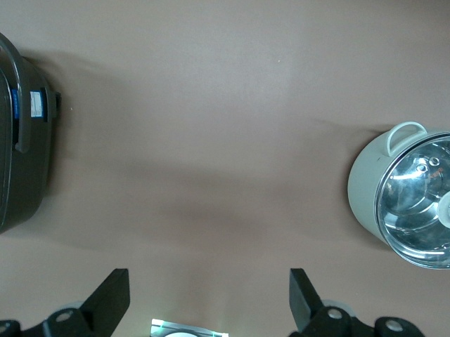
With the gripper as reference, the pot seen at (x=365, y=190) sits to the right.
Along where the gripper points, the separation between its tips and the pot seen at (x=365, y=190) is 34.2 centimetres.
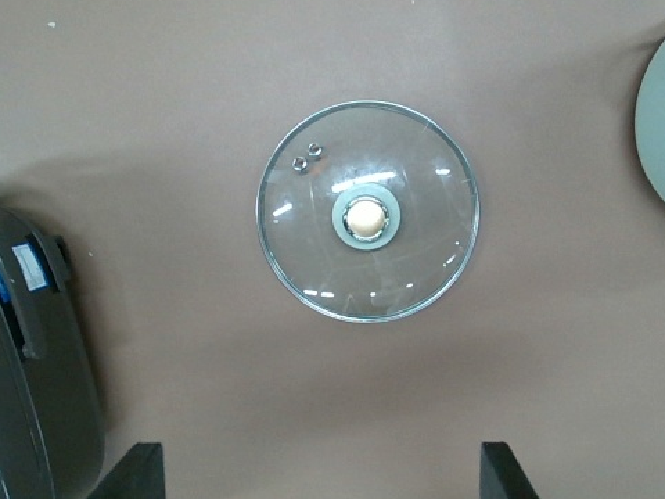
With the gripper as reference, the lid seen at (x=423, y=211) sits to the right.
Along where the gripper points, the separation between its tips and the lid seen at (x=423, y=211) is 42.5 centimetres.
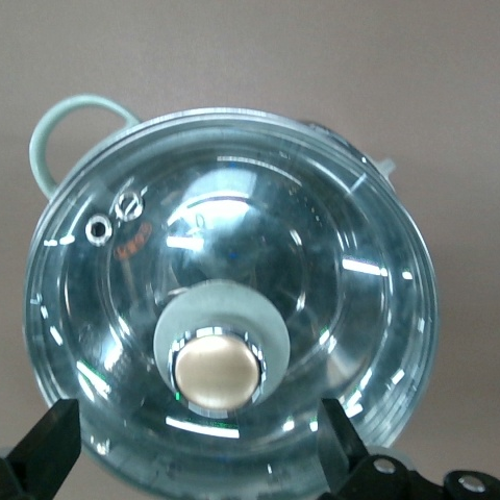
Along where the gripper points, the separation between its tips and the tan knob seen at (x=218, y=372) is 1.6 centimetres.
